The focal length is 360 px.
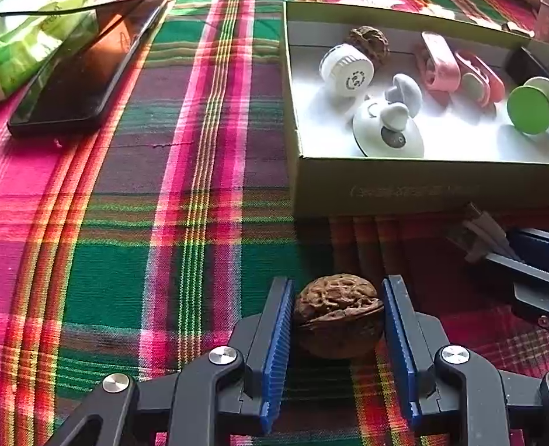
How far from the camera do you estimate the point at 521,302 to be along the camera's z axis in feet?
0.329

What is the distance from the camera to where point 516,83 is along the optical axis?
0.724ft

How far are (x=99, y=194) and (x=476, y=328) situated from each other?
0.176 m

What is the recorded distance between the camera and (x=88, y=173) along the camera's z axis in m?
0.165

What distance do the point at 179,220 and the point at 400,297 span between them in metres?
0.095

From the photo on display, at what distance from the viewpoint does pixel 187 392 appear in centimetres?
7.1

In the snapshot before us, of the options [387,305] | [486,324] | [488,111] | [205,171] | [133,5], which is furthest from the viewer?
[133,5]

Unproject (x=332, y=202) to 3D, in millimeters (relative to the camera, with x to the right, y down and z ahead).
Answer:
(23, -8, 141)

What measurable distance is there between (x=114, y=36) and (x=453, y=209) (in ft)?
0.836

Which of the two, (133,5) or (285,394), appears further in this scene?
(133,5)

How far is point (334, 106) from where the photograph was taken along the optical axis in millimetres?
190

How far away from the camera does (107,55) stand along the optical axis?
21.0cm

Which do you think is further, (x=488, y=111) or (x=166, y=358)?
(x=488, y=111)

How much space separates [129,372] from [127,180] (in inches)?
3.46

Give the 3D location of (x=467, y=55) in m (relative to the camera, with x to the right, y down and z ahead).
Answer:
(0.133, -0.118, 0.207)

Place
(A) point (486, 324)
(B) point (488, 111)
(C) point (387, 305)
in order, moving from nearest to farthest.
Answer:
(C) point (387, 305) < (A) point (486, 324) < (B) point (488, 111)

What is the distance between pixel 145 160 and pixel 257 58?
0.105 metres

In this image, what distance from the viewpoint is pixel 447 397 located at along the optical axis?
0.066m

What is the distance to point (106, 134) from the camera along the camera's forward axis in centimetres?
17.9

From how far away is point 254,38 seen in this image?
23.1 centimetres

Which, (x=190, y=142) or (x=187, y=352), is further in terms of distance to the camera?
(x=190, y=142)

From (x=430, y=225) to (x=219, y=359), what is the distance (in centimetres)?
11.2

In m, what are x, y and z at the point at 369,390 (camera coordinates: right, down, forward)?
(0.031, 0.059, 0.114)
